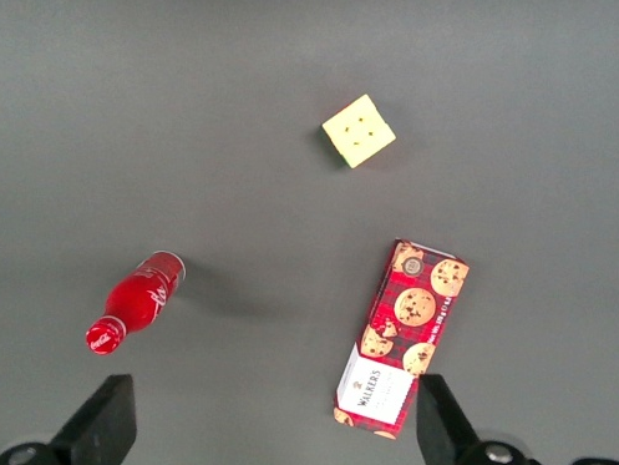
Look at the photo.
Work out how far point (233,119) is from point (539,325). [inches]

Roughly 18.3in.

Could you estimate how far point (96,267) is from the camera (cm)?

Estimated at 58.9cm.

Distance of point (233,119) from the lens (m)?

0.551m.

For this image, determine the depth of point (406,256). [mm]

About 554mm.

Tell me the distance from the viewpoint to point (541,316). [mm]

618mm, roughly.

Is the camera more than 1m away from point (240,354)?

No.

